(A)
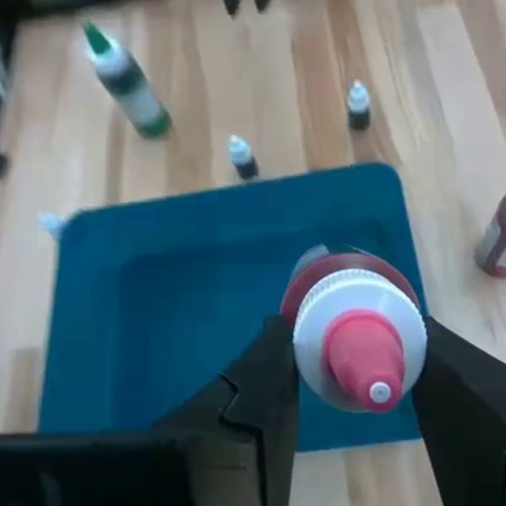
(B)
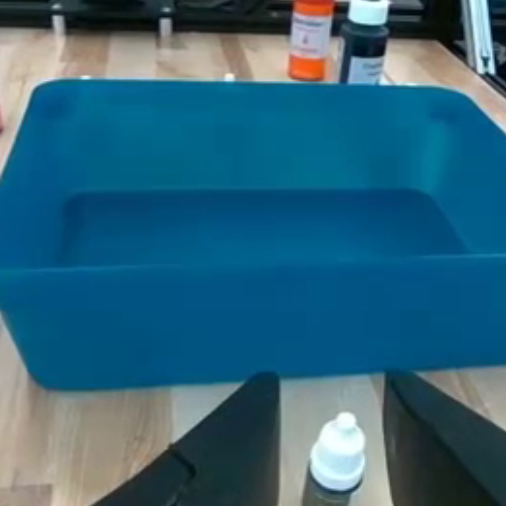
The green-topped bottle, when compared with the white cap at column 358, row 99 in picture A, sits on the left.
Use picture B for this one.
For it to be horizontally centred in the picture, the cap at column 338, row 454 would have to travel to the left.
